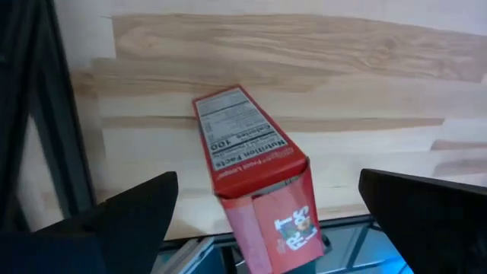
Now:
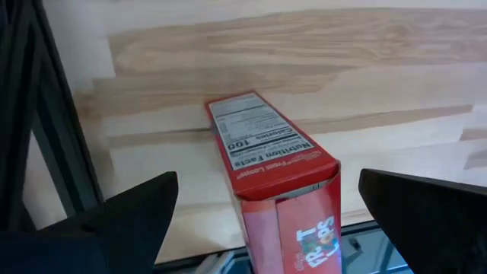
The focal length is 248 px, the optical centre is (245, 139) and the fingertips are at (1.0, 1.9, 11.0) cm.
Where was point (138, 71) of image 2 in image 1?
[138, 55]
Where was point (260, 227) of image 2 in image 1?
[240, 220]
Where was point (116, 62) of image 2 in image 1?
[118, 43]
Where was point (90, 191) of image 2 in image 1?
[79, 168]
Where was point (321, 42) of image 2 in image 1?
[316, 46]
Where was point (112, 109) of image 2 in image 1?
[109, 89]
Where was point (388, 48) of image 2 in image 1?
[376, 58]
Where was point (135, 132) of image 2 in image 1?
[128, 114]
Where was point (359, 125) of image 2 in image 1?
[341, 128]
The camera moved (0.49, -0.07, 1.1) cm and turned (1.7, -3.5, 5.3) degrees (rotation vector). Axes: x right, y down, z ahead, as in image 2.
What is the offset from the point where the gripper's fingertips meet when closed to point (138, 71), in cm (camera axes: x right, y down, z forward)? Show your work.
Match in image 1: (138, 55)
Lens distortion: small
Corrected for the turn = (138, 55) rotated by (-1.7, 3.5, -5.3) degrees = (150, 74)
Shift in x = 150 − 138 = 12 px
Pixels from centre = 150 − 245 = -95 px
Depth = (focal length × move right − pixels from centre × move ahead) / shift = (248 × 0.49 − (-95) × 1.1) / 12 = (121.52 − (-104.5)) / 12 = 226.02 / 12 = 18.8 cm
Right of the camera ≈ -8.3 cm
Down from the camera ≈ -5.3 cm
From the fingertips = (right, down, depth) − fingertips = (-8.3, -5.3, 18.8) − (1.0, 1.9, 11.0) = (-9.3, -7.2, 7.8) cm
If I closed now, would that point be between the fingertips? no
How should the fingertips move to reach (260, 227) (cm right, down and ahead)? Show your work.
Match in image 1: (240, 220)
Lens distortion: small
Corrected for the turn = (240, 220) rotated by (-1.7, 3.5, -5.3) degrees = (263, 228)
Shift in x = 263 − 260 = 3 px, too small to triangulate
Depth by eye ≈ 10.5 cm
Right of the camera = (x − centre x) × depth / focal length = (260 − 245) × 10.5 / 248 = 0.6 cm
Down from the camera = (y − centre y) × depth / focal length = (227 − 139) × 10.5 / 248 = 3.7 cm
From the fingertips = (right, down, depth) − fingertips = (0.6, 3.7, 10.5) − (1.0, 1.9, 11.0) = (-0.4, 1.8, -0.5) cm
If I closed now, would that point be between the fingertips? maybe
